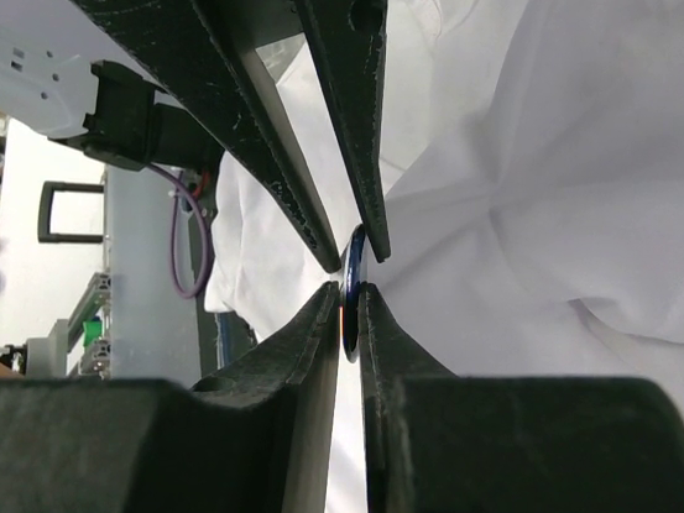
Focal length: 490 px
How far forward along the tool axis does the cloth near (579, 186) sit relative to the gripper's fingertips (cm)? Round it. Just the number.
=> 7
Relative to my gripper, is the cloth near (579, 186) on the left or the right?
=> right
